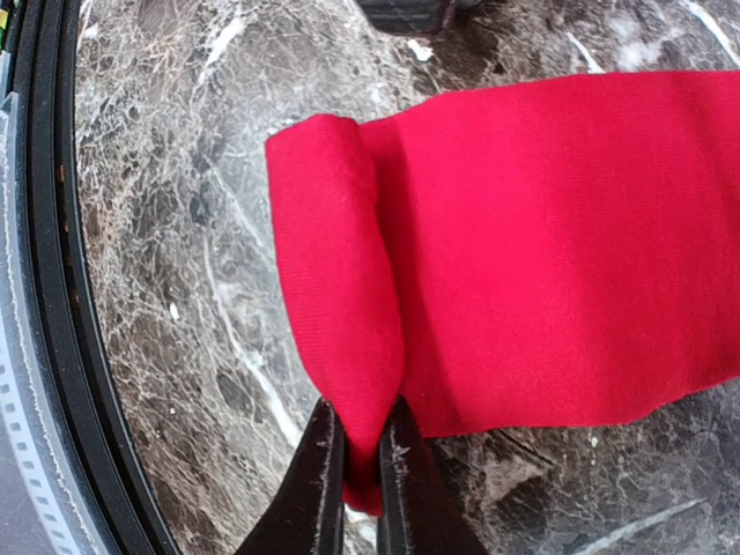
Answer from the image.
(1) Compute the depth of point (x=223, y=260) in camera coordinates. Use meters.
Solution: 0.110m.
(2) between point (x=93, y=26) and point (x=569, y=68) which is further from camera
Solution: Point (x=93, y=26).
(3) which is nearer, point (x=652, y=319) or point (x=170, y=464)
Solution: Point (x=652, y=319).
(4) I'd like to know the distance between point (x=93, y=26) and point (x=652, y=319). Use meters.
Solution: 0.241m.
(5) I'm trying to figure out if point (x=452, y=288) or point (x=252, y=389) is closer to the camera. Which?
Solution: Point (x=452, y=288).
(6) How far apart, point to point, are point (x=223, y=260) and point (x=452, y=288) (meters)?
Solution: 0.065m.
